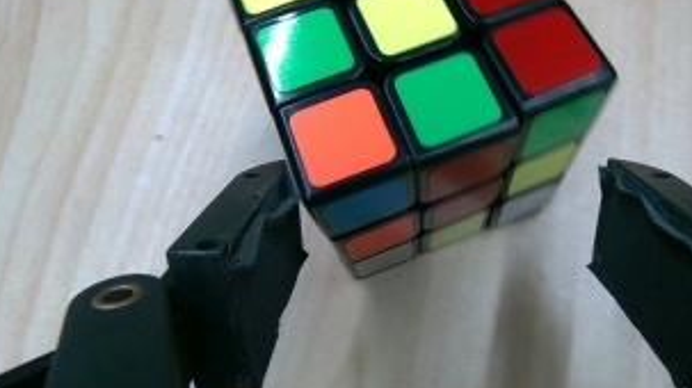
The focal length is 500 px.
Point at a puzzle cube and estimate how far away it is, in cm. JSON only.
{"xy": [437, 76], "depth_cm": 7.5}
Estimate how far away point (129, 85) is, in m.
0.151
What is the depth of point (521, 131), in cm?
7.6
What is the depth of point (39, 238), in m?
0.134
